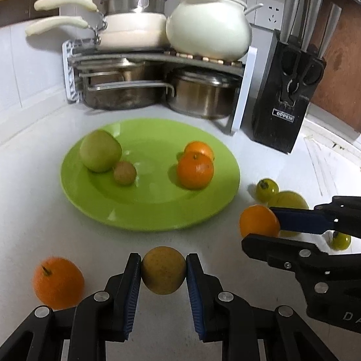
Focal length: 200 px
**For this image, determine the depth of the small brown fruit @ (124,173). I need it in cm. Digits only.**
20.7

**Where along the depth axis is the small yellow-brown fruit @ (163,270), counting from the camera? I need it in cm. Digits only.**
10.6

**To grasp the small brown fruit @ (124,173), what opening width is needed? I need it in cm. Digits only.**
2.5

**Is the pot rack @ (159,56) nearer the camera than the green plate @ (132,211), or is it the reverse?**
green plate

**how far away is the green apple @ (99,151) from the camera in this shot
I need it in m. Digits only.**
0.208

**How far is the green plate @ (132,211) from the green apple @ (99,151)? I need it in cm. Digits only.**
8.0

